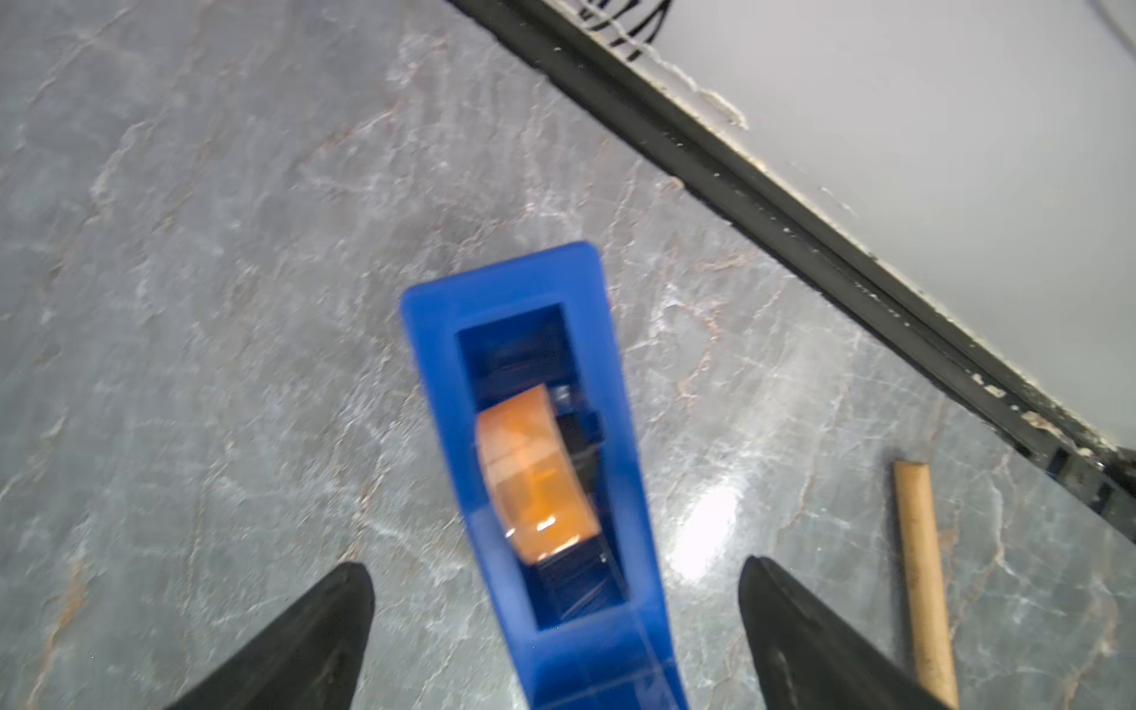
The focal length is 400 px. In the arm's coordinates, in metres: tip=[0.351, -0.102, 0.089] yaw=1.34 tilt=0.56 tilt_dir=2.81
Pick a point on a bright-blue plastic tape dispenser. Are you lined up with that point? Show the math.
Bright-blue plastic tape dispenser: pixel (521, 289)
Where the gripper would land: (558, 569)
Offset right in the picture ≈ -0.011 m
Offset up in the picture ≈ 0.068 m
Picture right, in the arm's axes = (cos(yaw), sin(yaw)) = (cos(1.34), sin(1.34)) = (0.229, 0.973)
Picture up, in the arm's axes = (-sin(yaw), cos(yaw)) = (-0.973, 0.229)
Move = offset right × picture right + offset up × picture up = -0.011 × (0.229, 0.973) + 0.068 × (-0.973, 0.229) = (-0.069, 0.005) m
New position = tip + move = (0.351, -0.102) + (-0.069, 0.005) = (0.282, -0.097) m
Distance to move = √((-0.069)² + 0.005²) = 0.069 m
Lined up (within 0.02 m)? 0.069 ≥ 0.02, so no
